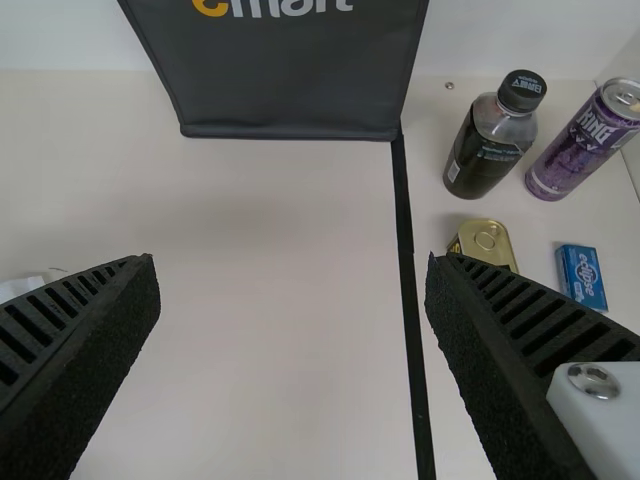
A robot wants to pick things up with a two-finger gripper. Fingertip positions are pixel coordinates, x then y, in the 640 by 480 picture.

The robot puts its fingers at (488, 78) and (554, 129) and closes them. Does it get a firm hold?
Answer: Yes

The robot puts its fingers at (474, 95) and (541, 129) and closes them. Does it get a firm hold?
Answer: Yes

